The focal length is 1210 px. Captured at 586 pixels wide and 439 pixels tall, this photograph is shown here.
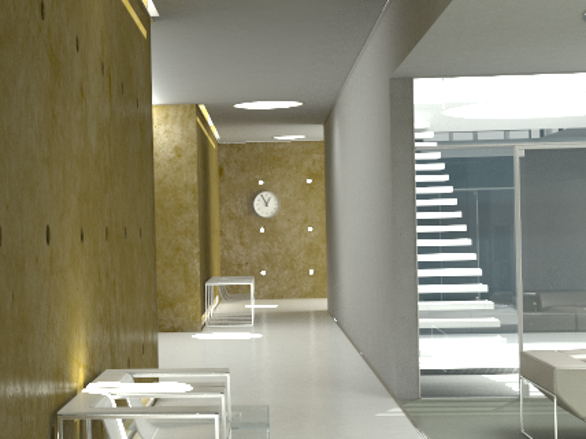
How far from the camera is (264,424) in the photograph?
7169 millimetres

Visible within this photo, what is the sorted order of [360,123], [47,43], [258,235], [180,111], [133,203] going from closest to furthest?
[47,43] → [133,203] → [360,123] → [180,111] → [258,235]

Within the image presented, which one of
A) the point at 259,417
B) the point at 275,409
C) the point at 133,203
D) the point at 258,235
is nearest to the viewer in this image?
the point at 259,417

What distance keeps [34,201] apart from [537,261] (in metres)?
6.19

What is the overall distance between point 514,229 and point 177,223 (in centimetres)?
787

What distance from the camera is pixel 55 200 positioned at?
18.1ft

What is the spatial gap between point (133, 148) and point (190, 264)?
28.2 feet

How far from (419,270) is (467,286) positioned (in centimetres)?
42

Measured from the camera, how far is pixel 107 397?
19.0ft

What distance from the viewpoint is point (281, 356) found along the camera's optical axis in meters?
13.9

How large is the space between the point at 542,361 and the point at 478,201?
8.73 ft

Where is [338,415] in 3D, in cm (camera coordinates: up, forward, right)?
(-152, 949, 35)

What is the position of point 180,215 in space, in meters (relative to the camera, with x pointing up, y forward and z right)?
(0.06, 17.45, -1.63)

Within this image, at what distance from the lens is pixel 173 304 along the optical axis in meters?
17.4

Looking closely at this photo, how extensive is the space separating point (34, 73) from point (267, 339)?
11.2 metres

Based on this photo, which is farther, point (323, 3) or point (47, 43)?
point (323, 3)

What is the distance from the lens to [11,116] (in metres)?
4.58

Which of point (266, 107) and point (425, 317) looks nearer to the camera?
point (425, 317)

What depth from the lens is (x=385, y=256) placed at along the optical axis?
11043 mm

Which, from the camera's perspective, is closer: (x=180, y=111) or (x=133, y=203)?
(x=133, y=203)

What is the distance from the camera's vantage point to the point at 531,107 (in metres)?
10.4

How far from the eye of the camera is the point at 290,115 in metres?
19.9

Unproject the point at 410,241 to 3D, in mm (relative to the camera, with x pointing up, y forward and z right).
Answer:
(-186, 10375, 972)
